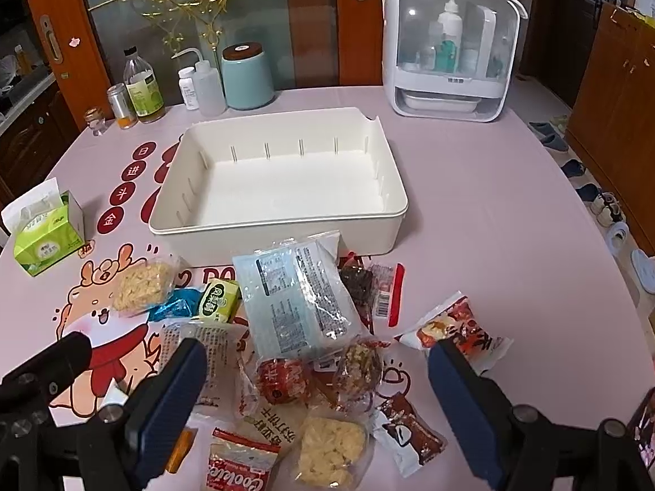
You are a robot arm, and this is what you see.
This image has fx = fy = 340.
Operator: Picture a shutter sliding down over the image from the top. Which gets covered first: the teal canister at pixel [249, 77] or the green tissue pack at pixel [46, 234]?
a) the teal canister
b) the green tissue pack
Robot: a
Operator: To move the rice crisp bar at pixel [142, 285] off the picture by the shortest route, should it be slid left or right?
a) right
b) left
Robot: b
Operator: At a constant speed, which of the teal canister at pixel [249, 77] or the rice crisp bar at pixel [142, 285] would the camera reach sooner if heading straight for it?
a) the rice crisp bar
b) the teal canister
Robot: a
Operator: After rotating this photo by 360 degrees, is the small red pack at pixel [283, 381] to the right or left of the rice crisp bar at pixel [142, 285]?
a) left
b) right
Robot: b
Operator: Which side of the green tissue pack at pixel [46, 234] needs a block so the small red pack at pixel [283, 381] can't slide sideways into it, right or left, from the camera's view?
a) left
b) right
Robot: b
